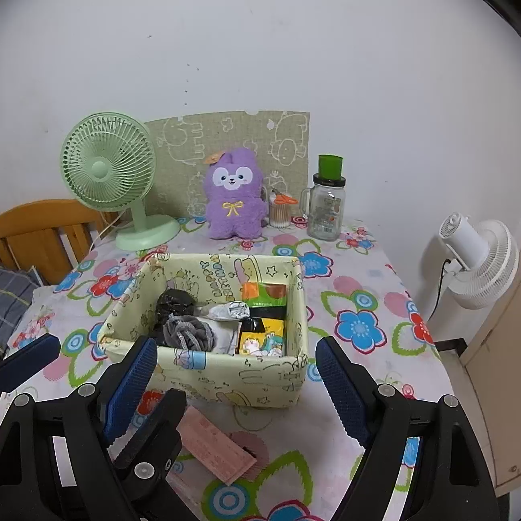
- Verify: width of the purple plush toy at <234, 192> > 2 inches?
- yep
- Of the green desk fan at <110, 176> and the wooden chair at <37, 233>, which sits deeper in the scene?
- the wooden chair
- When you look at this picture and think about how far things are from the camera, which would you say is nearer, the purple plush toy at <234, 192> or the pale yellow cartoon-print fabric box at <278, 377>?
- the pale yellow cartoon-print fabric box
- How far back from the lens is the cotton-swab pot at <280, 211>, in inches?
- about 22.2 inches
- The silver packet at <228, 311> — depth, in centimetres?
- about 26.3 centimetres
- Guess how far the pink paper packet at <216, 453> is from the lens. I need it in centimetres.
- about 19.2 centimetres
